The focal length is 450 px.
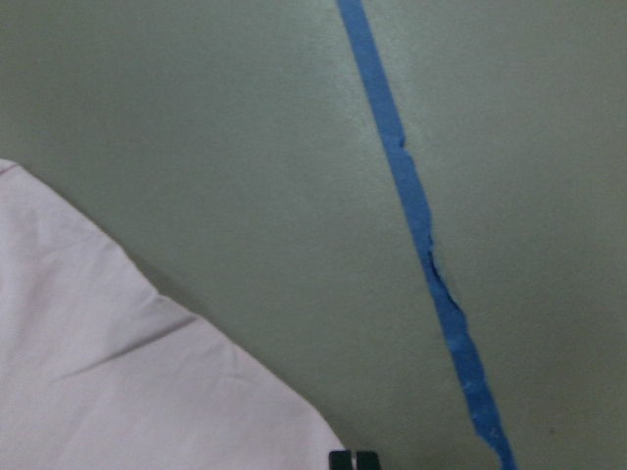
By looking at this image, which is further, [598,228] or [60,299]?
[60,299]

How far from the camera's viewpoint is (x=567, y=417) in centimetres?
16.8

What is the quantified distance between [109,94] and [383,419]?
191 mm

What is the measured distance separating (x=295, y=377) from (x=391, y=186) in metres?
0.088

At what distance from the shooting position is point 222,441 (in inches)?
7.21

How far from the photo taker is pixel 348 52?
20.4 cm

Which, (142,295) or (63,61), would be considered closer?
(142,295)

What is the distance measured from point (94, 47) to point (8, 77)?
0.156ft

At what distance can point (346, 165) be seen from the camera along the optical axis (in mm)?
195

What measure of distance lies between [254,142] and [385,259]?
0.078 metres

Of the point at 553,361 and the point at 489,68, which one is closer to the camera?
the point at 553,361

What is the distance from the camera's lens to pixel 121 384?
0.189 metres

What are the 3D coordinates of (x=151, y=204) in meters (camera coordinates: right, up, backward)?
(-0.074, 0.013, -0.204)

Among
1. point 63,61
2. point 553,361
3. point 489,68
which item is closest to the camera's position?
point 553,361

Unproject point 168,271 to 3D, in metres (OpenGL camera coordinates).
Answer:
(-0.064, -0.017, -0.198)

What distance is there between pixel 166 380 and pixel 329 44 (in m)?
0.164

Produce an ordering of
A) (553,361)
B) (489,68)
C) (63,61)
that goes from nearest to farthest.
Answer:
(553,361) < (489,68) < (63,61)

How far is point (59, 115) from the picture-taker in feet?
0.717

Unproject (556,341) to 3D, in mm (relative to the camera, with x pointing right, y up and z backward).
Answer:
(92, -41, -173)

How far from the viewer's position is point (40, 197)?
0.692 ft

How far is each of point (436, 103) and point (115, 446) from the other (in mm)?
196

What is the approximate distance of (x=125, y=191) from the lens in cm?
20.7

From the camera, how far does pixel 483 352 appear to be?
17.5 centimetres
